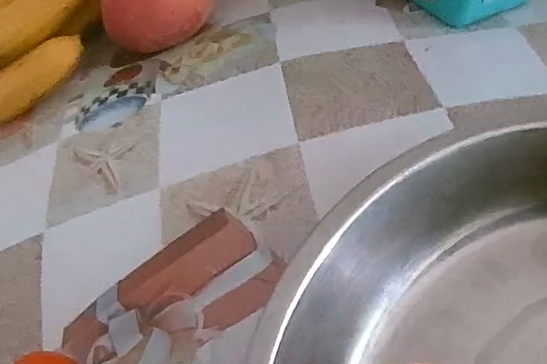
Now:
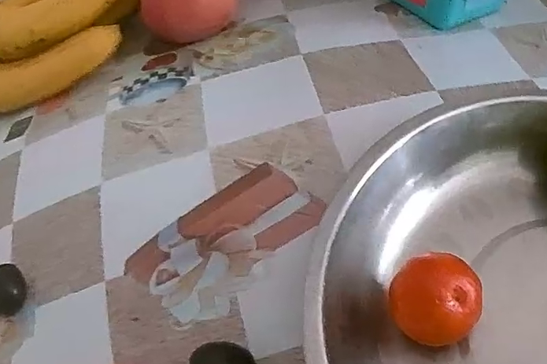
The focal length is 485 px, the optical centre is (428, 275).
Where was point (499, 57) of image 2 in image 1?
[527, 63]
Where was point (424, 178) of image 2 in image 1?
[421, 233]
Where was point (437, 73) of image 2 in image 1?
[446, 85]
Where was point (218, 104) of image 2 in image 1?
[175, 130]
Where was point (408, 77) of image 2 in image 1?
[409, 90]
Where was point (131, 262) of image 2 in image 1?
[69, 332]
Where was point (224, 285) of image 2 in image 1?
out of view
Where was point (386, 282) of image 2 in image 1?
out of view
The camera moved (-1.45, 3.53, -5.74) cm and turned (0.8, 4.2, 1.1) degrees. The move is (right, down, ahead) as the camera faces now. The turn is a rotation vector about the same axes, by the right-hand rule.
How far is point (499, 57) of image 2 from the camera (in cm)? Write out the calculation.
In image 1: (527, 63)
Lens distortion: too large to triangulate
Depth ≈ 29.7 cm
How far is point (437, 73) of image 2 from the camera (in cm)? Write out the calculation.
In image 1: (446, 85)
Lens distortion: too large to triangulate
Depth ≈ 28.1 cm
